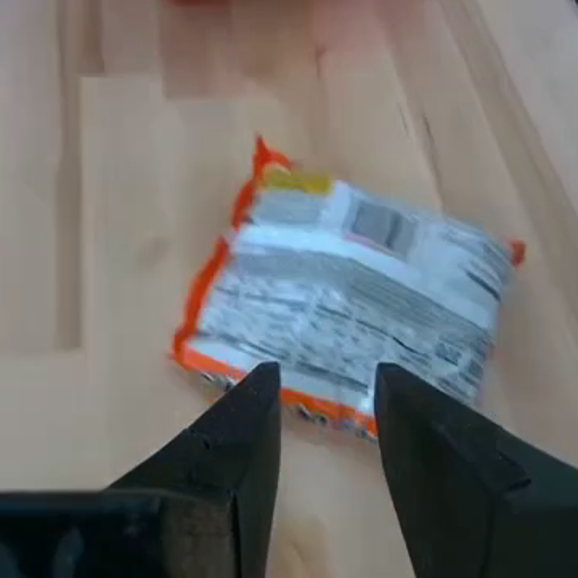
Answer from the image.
Prompt: gap between jaw tips and the packet? Tell me briefly.
Response: About 9.5 cm from the packet.

